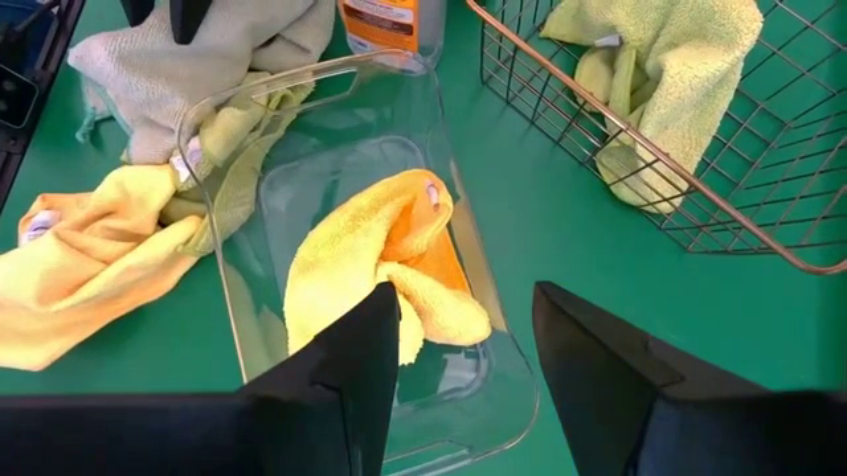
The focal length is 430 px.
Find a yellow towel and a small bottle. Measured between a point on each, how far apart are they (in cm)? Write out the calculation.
Yellow towel: pixel (380, 242), depth: about 28.9 cm
Small bottle: pixel (387, 24), depth: about 32.7 cm
Offset across the image: about 16.7 cm
Depth offset = 32.7 - 28.9 = 3.8 cm
Distance = sqrt(offset across the image^2 + depth offset^2) = sqrt(16.7^2 + 3.8^2) = 17.1 cm
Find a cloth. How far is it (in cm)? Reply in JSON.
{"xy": [666, 79], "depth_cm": 29.8}
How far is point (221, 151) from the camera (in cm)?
31.4
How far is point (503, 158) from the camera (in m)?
0.38
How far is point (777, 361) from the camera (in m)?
0.35
